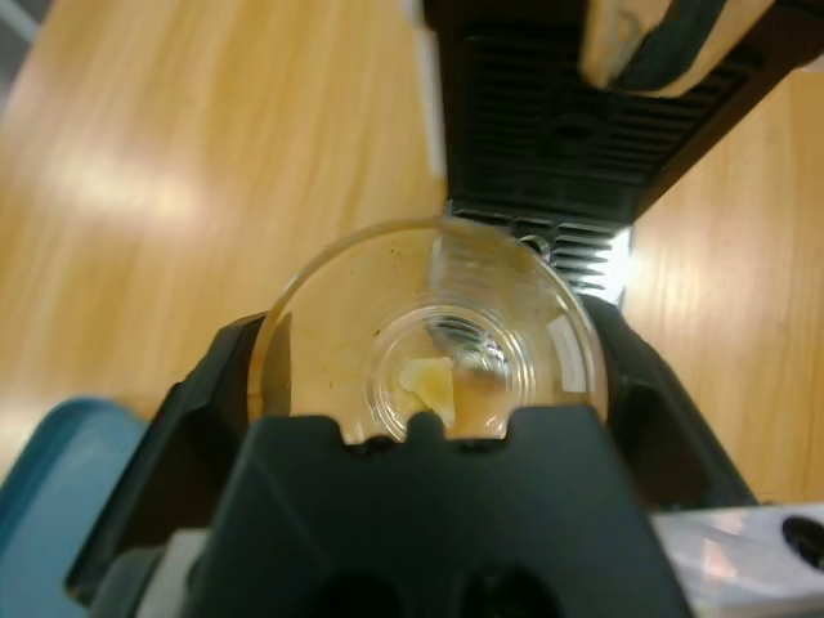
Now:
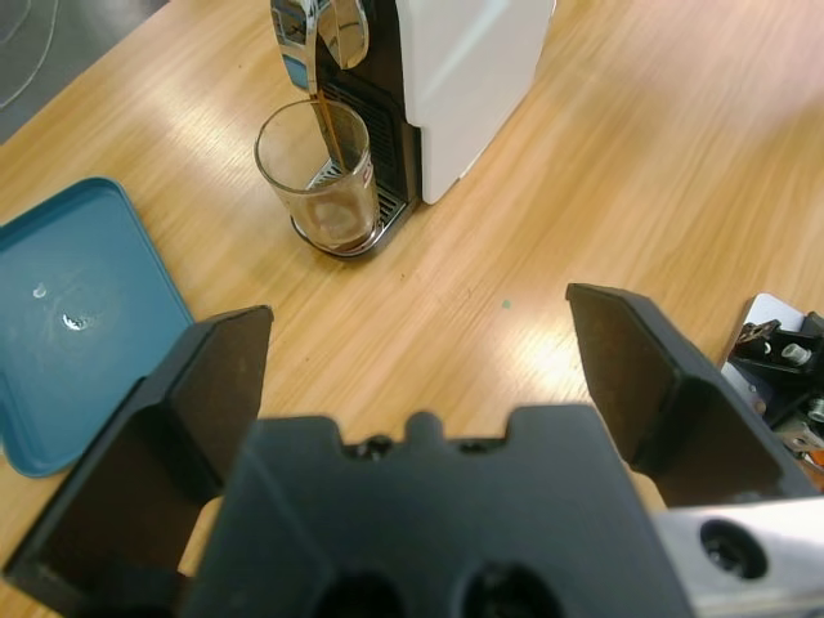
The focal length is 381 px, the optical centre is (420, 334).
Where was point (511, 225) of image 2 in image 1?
[783, 184]
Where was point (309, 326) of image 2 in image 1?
hidden
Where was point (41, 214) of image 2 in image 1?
[13, 499]
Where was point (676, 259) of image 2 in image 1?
out of view
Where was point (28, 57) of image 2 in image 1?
out of view
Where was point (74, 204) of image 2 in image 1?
[51, 459]
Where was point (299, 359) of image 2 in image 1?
hidden
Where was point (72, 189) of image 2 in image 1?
[36, 442]
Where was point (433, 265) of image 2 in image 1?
[696, 312]
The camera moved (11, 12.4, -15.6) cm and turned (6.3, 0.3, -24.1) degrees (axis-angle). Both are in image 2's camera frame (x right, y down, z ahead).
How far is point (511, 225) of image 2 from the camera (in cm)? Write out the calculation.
Match in image 1: (783, 184)
Lens distortion: too large to triangulate
Depth by eye ≈ 34.7 cm
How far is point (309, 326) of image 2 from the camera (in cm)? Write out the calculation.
Match in image 1: hidden, so can't triangulate
Depth by eye ≈ 32.3 cm
